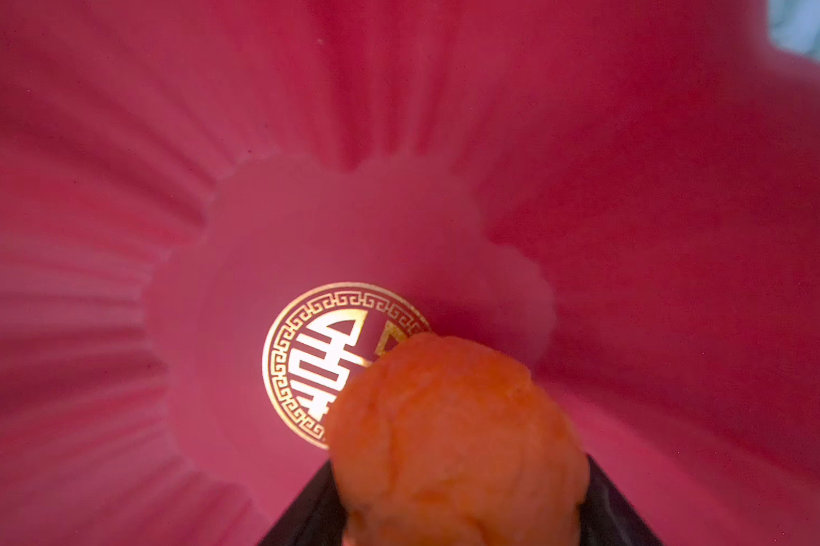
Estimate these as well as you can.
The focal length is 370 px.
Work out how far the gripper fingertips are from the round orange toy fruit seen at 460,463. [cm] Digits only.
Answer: 2.8
